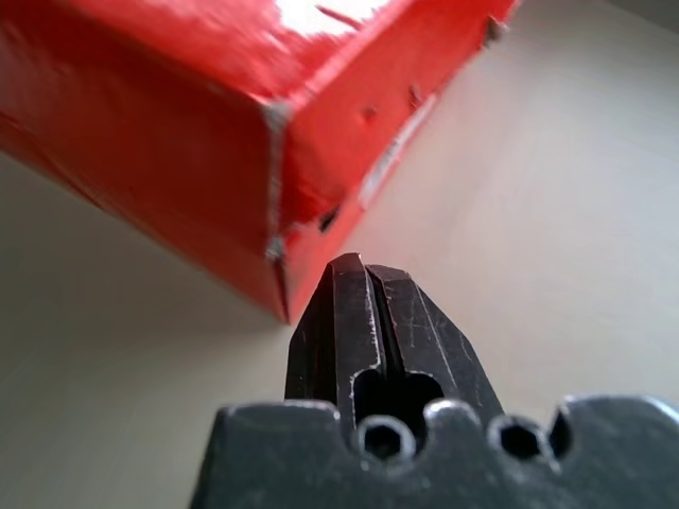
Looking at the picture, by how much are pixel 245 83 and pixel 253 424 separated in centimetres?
4.4

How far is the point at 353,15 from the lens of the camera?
0.232 feet

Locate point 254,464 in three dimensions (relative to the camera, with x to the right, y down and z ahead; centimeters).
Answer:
(-0.8, 2.2, 4.2)

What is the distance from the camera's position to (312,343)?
0.070 meters

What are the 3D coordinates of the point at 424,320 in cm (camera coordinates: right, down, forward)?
(1.5, 1.1, 7.1)

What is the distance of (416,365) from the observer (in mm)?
62

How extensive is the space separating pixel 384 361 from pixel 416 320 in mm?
11

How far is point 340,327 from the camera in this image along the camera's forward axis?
68mm

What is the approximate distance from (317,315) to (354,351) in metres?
0.014

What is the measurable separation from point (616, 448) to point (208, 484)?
4.3 centimetres

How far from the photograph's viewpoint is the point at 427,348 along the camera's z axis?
0.066m

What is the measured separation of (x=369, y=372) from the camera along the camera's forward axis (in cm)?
6.1

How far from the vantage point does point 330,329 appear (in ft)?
0.223

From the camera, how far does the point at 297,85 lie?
6.1 cm

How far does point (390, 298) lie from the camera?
75 mm

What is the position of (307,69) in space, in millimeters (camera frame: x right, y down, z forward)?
(-4, -27, 62)
